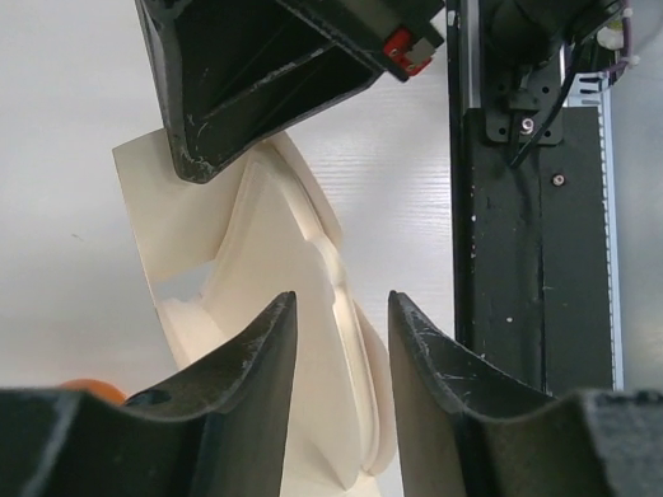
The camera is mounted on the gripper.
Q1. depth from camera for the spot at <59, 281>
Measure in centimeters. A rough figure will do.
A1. I'd estimate 41 centimeters.

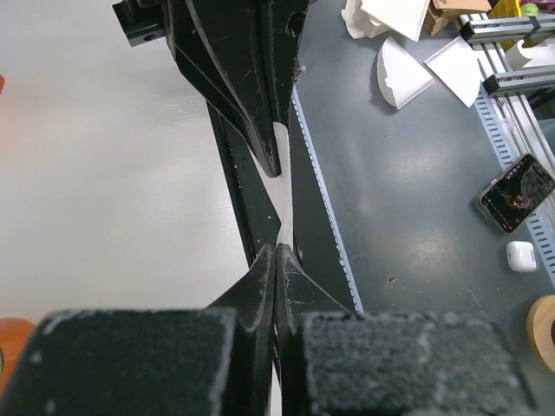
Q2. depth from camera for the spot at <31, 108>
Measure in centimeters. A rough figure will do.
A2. I'd estimate 47 centimeters.

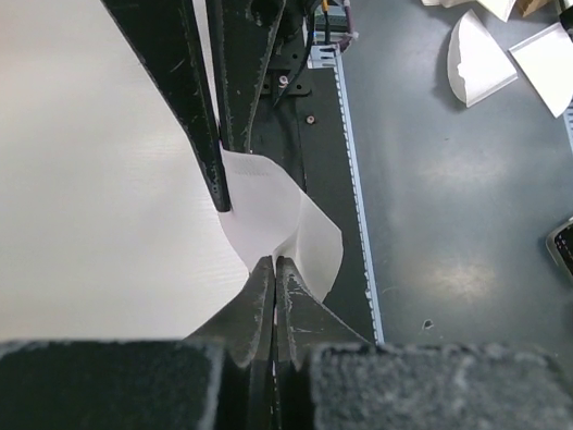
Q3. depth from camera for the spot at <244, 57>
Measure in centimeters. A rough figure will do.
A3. I'd estimate 11 centimeters.

